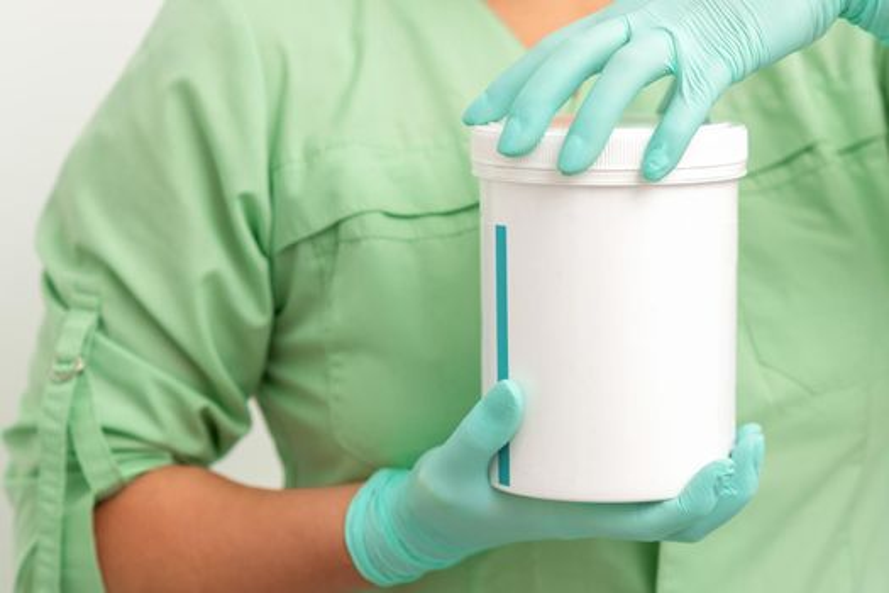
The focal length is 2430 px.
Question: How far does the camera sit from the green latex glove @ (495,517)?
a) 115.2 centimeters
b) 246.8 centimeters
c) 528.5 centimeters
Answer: a

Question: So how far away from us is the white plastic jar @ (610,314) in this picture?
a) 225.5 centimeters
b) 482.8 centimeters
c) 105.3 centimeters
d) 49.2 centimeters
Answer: c

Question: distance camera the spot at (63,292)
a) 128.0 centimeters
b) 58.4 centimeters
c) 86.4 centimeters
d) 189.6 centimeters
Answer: a

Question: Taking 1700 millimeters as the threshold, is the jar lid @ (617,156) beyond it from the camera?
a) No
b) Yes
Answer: a

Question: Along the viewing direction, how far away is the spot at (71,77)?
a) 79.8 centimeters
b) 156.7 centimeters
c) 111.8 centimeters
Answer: b

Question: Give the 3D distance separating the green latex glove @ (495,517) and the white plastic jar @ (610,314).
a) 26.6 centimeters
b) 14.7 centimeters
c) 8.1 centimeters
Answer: b

